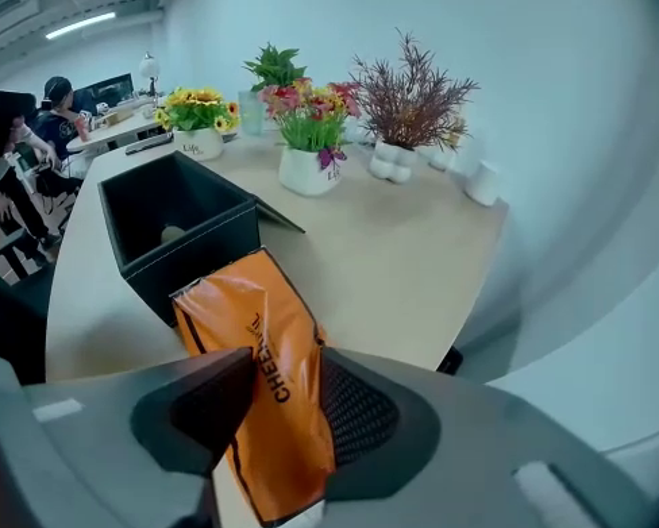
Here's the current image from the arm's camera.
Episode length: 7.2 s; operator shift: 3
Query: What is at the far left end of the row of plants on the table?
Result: Yellow flowers in a white pot
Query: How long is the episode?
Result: The episode is 7.2 s long.
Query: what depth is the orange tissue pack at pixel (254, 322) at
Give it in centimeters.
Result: around 10.5cm
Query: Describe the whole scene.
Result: A gripper is holding an orange plastic package with black lettering over a pale table. A dark box and several potted plants and flowers sit on the table, against a plain light wall. People and another desk can be seen in the background on the left.
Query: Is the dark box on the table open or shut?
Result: The dark box is open at the top.
